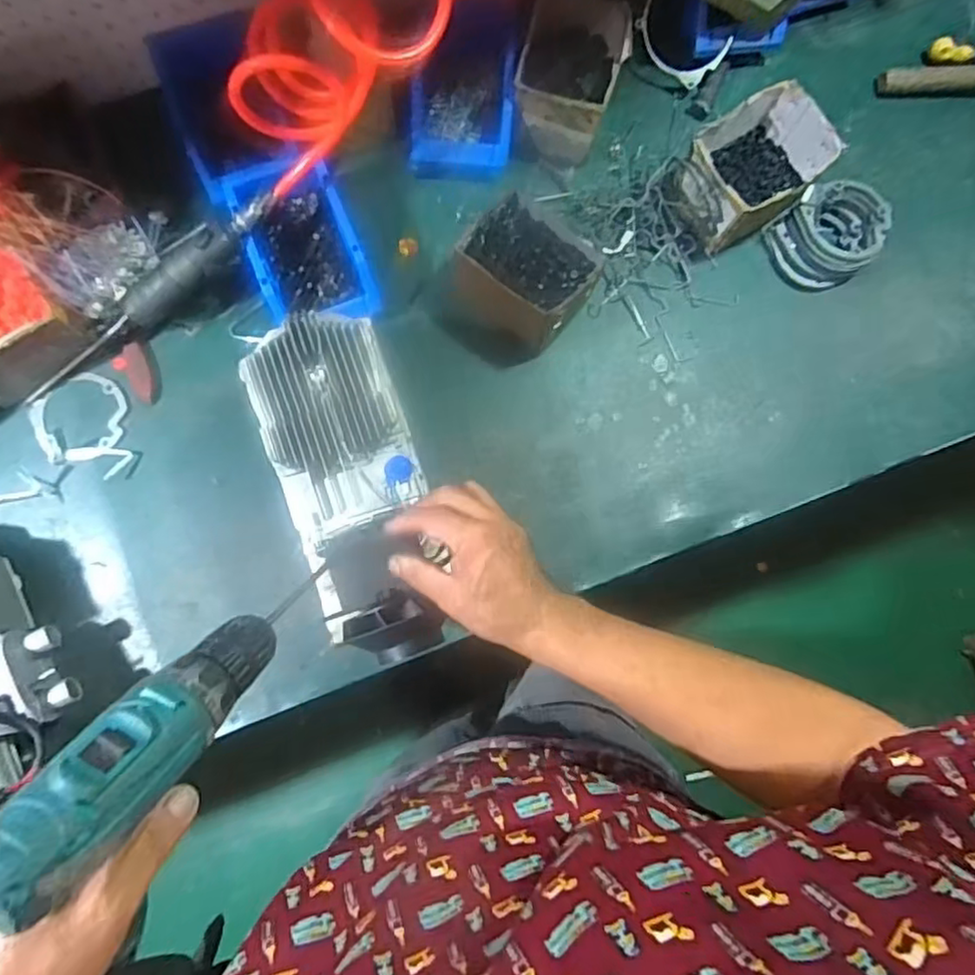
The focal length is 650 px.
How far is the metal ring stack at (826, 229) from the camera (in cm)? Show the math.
Opposite edges: (781, 280), (879, 193)
Actual span ≈ 15.8 cm
Span in the image = √((879 − 781)² + (280 − 193)²) = 131 px
Depth = focal length × actual span ÷ span in the image = 650 × 15.8 ÷ 131 = 78.4 cm
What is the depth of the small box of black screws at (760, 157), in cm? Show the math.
Opposite edges: (680, 212), (825, 115)
Actual span ≈ 20.8 cm
Span in the image = √((825 − 680)² + (212 − 115)²) = 174 px
Depth = focal length × actual span ÷ span in the image = 650 × 20.8 ÷ 174 = 77.7 cm
